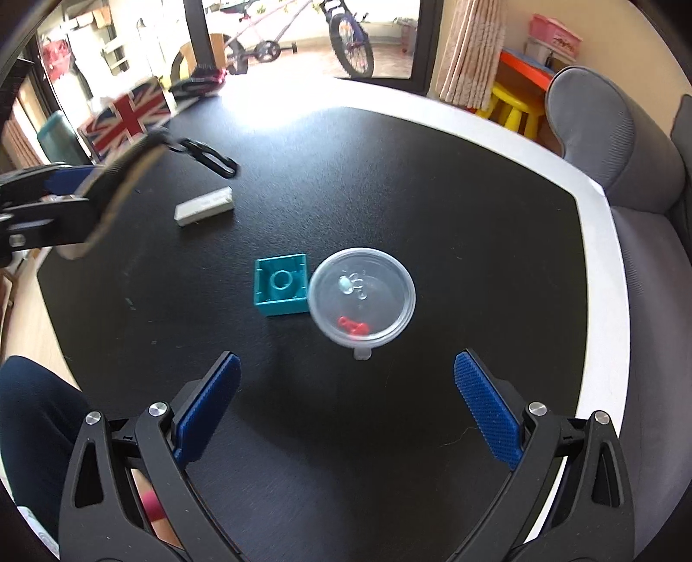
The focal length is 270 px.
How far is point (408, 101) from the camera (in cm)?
31.4
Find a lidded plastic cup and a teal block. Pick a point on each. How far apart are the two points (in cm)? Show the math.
Lidded plastic cup: pixel (362, 303), depth ≈ 14.7 cm
Teal block: pixel (281, 291), depth ≈ 15.2 cm
Gap in the image plane ≈ 4.7 cm
Depth gap = 15.2 - 14.7 = 0.5 cm
Total distance = √(gap in the image plane² + depth gap²) = √(4.7² + 0.5²) = 4.7 cm
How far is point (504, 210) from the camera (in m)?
0.212
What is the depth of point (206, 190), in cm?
22.8
